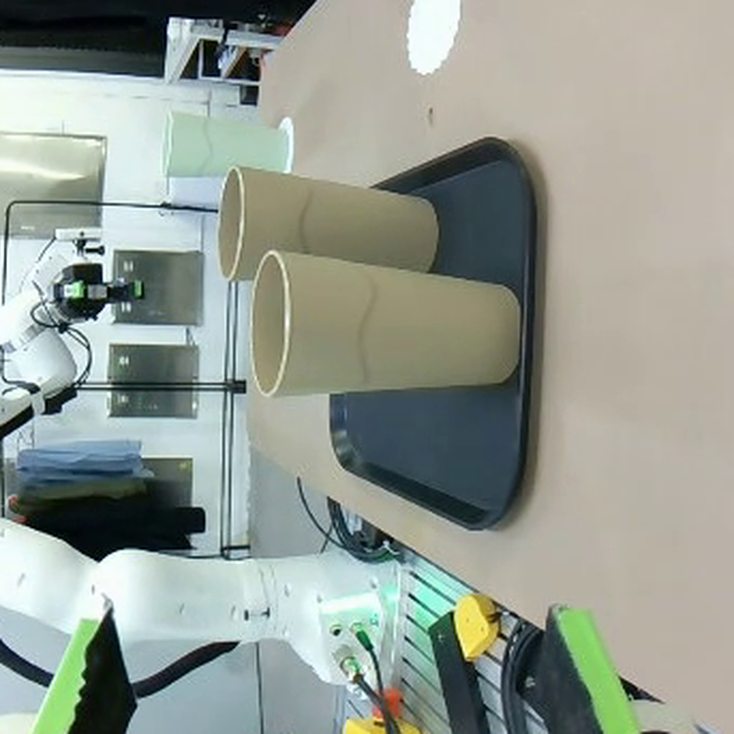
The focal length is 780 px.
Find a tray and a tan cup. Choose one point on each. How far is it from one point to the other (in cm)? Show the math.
Tray: at (444, 448), depth ≈ 57.8 cm
Tan cup: at (272, 210), depth ≈ 55.2 cm
Offset across the image ≈ 21.5 cm
Depth offset = 57.8 - 55.2 = 2.6 cm
Distance = √(offset across the image² + depth offset²) = √(21.5² + 2.6²) = 21.7 cm
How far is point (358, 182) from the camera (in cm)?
74.8
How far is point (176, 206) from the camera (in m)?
4.365
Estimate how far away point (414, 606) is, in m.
0.938
